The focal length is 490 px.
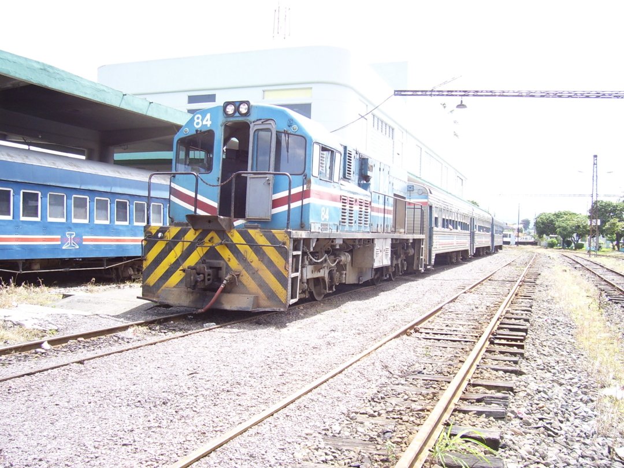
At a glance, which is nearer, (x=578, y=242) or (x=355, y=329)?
(x=355, y=329)

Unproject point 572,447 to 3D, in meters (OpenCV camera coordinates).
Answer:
(1.80, 1.47, 3.39)

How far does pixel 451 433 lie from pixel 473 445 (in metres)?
0.20

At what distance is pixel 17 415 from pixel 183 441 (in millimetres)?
1385

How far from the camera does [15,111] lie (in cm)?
1491

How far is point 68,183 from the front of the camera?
10.8 meters

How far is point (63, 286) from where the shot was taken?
1134 centimetres

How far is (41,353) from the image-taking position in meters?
5.38

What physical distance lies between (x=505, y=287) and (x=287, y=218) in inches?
325

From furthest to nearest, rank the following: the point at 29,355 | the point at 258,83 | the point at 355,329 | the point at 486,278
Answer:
the point at 258,83
the point at 486,278
the point at 355,329
the point at 29,355

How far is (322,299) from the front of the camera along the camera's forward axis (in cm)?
956

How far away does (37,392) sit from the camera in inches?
162

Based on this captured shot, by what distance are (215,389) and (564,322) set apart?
6.52 m

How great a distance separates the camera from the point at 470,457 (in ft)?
9.97

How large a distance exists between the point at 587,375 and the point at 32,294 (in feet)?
30.2

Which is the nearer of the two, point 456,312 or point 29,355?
point 29,355

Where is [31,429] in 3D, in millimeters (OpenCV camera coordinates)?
(-1925, 1338, 3375)

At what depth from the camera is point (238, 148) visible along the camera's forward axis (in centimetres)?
808

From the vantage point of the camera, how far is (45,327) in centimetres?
649

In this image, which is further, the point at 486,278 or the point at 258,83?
the point at 258,83

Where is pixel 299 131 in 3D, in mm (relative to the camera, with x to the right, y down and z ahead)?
(-201, -1587, 7613)

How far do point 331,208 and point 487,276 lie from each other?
9.46 m

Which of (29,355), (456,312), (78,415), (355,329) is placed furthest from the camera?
(456,312)
